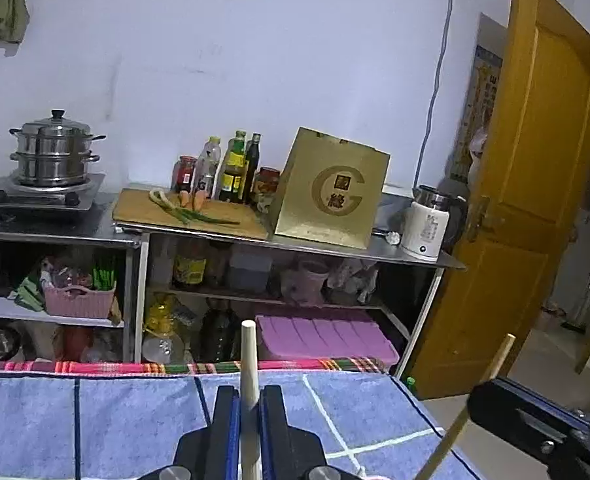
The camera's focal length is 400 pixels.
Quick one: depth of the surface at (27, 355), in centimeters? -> 118.3 cm.
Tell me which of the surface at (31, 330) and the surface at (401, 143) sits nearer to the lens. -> The surface at (31, 330).
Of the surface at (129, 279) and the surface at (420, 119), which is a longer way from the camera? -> The surface at (420, 119).
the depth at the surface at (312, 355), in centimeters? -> 135.0 cm.
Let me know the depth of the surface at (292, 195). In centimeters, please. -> 116.0 cm.
